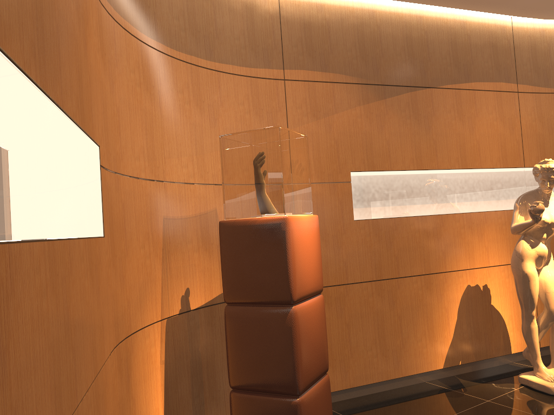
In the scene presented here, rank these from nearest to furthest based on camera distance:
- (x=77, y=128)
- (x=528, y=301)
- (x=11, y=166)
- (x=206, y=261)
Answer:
(x=11, y=166) → (x=77, y=128) → (x=206, y=261) → (x=528, y=301)

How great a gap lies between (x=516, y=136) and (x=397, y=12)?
1691 mm

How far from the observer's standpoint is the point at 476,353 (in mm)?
4336

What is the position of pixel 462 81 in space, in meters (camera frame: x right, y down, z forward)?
(1.73, -1.17, 4.47)

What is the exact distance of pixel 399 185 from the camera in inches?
163

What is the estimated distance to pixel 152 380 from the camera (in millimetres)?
2690

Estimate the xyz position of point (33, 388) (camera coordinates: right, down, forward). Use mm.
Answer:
(-545, 406, 1075)

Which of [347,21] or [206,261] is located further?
[347,21]

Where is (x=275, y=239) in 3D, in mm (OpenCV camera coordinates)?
(-7, 172, 2609)

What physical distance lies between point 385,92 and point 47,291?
138 inches

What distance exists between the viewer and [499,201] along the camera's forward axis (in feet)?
14.9

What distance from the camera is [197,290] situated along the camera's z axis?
3.18 m

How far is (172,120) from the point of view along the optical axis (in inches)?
122

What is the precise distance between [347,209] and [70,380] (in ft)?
9.34

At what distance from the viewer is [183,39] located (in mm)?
3259

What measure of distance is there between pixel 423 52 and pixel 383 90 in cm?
59

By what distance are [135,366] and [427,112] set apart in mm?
3228

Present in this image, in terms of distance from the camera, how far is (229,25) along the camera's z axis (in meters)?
3.59

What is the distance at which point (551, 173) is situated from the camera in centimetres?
379

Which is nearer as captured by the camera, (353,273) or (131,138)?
(131,138)

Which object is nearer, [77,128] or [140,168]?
[77,128]

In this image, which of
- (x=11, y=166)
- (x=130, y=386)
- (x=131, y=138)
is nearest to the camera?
(x=11, y=166)

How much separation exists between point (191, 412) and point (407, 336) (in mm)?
1961
